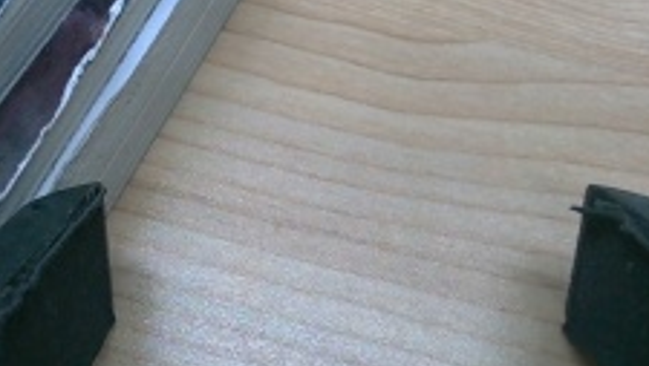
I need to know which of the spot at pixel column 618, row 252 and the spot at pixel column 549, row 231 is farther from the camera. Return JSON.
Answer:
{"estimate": "spot at pixel column 549, row 231"}
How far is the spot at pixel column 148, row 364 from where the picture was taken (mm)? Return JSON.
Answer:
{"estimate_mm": 98}
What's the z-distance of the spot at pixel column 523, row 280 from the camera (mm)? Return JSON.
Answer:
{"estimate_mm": 108}
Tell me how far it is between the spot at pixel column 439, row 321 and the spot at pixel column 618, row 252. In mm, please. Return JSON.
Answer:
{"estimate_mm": 32}
